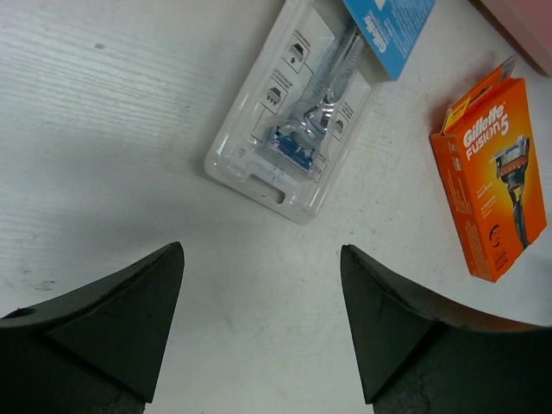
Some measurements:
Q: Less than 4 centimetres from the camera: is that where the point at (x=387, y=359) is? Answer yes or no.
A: No.
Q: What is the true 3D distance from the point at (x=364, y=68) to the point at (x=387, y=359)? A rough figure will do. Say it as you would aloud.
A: Twenty-two centimetres.
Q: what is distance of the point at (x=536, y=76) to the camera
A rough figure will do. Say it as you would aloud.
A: Thirty-five centimetres.
